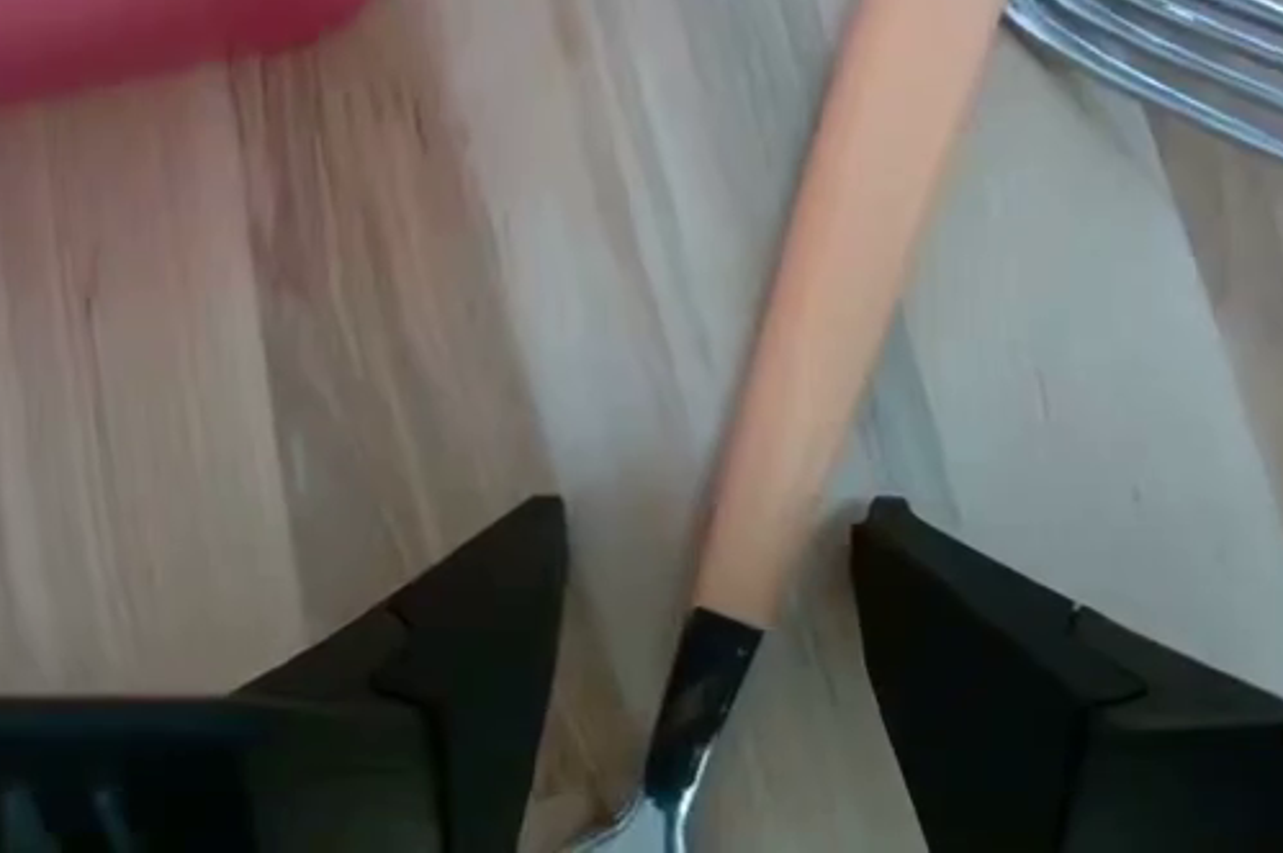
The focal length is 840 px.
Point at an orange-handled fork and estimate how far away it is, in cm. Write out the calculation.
Pixel: (826, 314)
Edges: (752, 360), (860, 396)
Apparent size = √((860 - 752)² + (396 - 360)²) = 114 px
Actual size ≈ 1.3 cm
Depth = focal length × actual size / apparent size = 840 × 1.3 / 114 = 9.6 cm
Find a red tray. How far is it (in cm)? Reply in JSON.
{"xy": [26, 3], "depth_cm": 10.2}
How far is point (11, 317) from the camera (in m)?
0.102
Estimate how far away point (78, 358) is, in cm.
10.2
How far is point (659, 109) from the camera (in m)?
0.109
